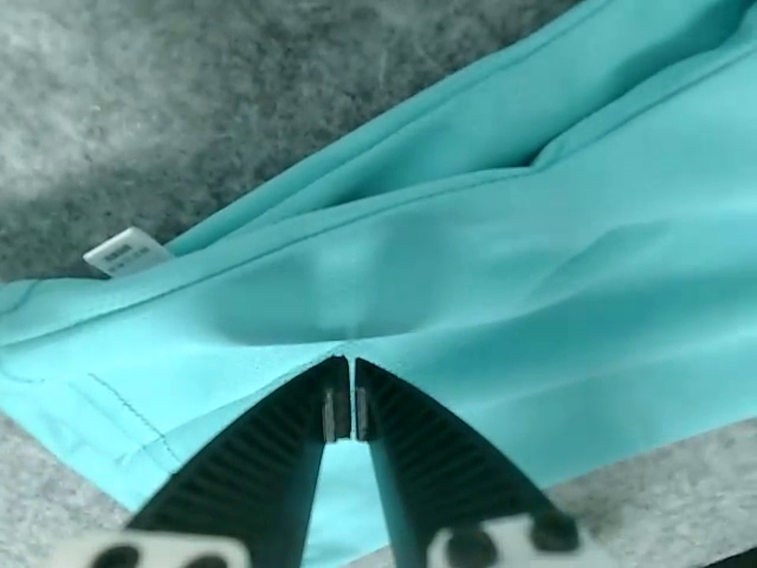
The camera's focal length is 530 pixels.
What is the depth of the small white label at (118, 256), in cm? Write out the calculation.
Real span ≈ 1.7 cm
Endpoints: (94, 267), (155, 241)
Apparent span = sqrt((155 - 94)^2 + (267 - 241)^2) = 66 px
Distance = focal length * real span / apparent span = 530 * 1.7 / 66 = 13.7 cm
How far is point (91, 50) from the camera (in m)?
0.10
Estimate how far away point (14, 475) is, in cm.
16.8
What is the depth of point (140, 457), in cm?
15.5
